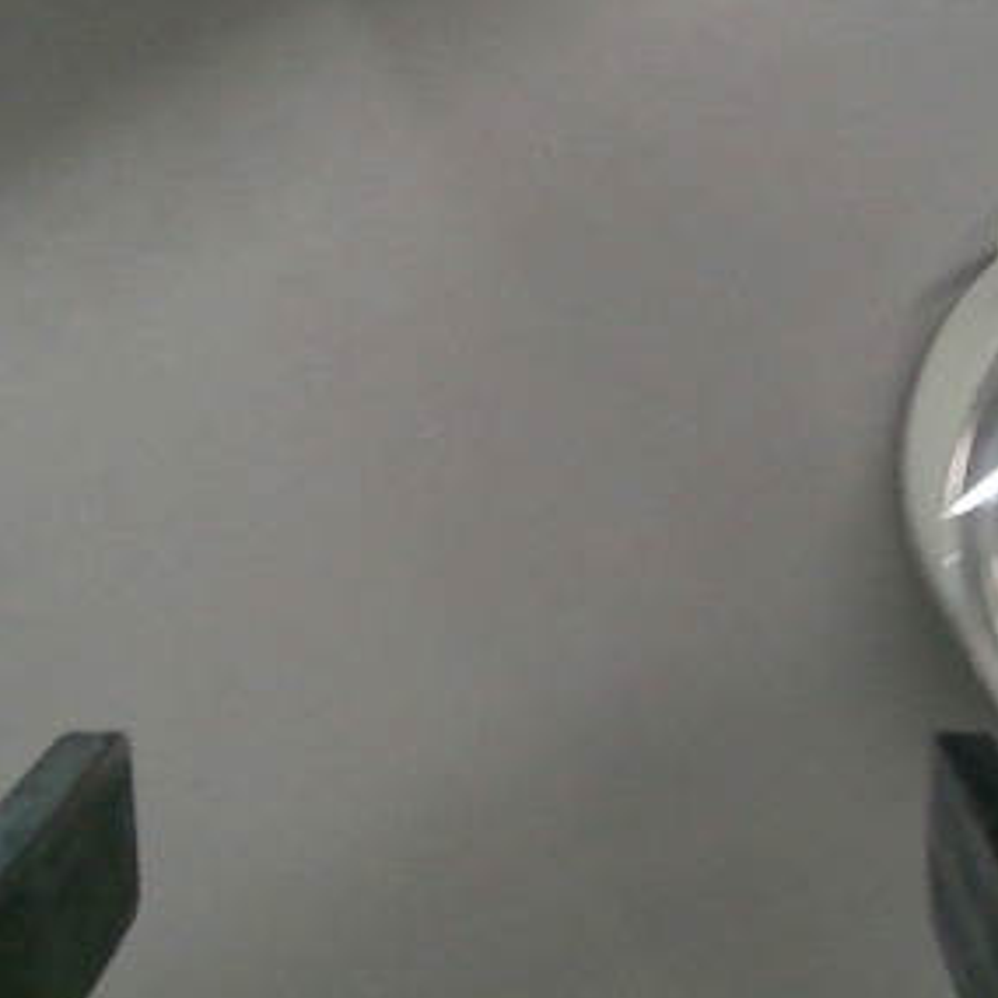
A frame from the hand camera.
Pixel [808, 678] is 0.0 inches above the work surface.
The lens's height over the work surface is 24.8 inches.
